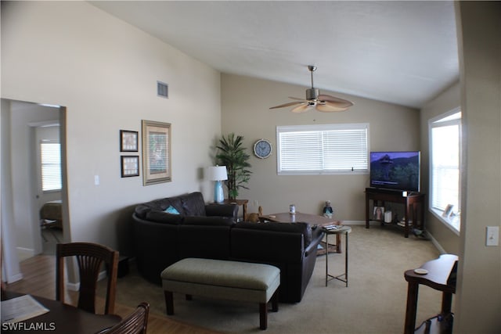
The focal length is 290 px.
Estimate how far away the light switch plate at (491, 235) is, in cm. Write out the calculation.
Edges: (492, 226), (492, 246)
Physical size ≈ 11.1 cm
Apparent size = 246 - 226 = 20 px
Depth = focal length × physical size / apparent size = 290 × 11.1 / 20 = 160.9 cm
